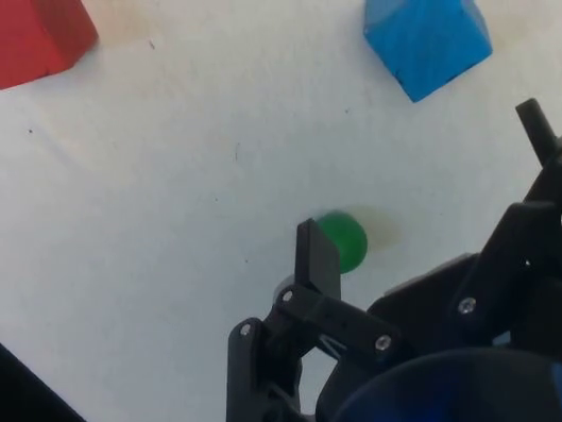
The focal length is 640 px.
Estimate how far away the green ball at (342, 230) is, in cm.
46.3
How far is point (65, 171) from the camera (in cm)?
45.9
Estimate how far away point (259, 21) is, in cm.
38.1
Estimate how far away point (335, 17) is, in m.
0.38
